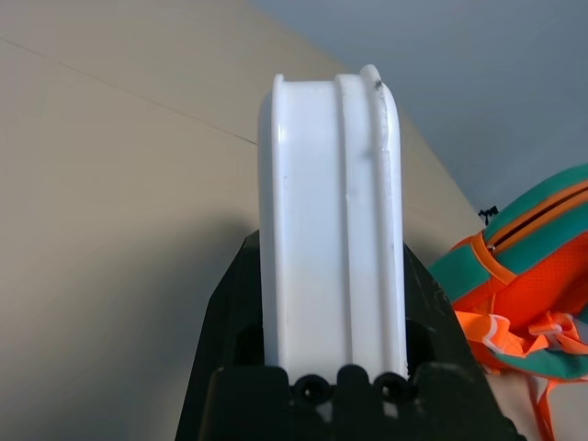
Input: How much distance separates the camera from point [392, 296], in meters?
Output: 0.068
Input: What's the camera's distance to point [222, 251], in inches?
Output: 11.6
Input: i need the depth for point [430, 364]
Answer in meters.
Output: 0.064
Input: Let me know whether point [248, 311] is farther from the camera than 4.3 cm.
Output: Yes
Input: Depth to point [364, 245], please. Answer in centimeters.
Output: 6.8
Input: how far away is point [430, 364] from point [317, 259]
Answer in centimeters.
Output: 2.7
